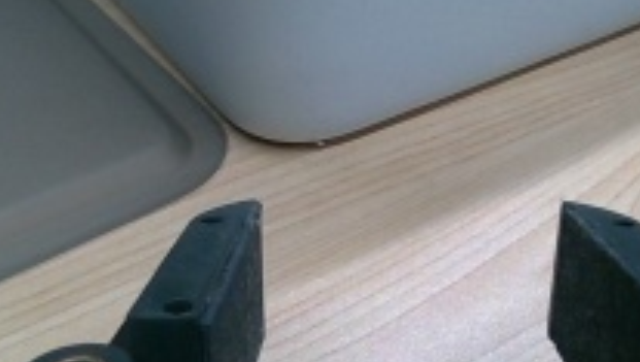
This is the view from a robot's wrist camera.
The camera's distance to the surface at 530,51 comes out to 23.3 cm.
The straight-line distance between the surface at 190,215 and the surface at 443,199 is 7.1 cm.
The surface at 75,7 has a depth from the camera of 27.4 cm.
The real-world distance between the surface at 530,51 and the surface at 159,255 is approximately 14.4 cm.
